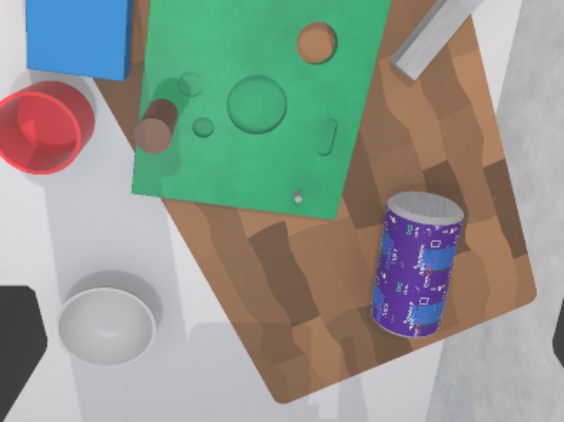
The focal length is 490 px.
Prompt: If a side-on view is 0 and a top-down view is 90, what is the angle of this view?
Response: 64 deg

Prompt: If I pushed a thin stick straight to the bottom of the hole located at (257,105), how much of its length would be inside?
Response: 1 cm

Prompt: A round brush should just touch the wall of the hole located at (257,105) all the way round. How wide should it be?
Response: 5 cm

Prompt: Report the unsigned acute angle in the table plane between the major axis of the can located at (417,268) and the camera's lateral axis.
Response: 86 deg

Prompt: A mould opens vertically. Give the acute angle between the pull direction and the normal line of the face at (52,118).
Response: 0 deg

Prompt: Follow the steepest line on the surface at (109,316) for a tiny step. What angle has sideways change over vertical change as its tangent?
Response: 90 deg

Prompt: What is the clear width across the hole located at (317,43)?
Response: 3 cm

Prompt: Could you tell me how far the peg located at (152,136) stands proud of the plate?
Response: 7 cm

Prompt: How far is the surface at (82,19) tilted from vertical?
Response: 90 deg

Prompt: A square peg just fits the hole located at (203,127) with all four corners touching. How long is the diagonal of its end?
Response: 2 cm

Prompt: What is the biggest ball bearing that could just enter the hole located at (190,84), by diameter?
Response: 2 cm

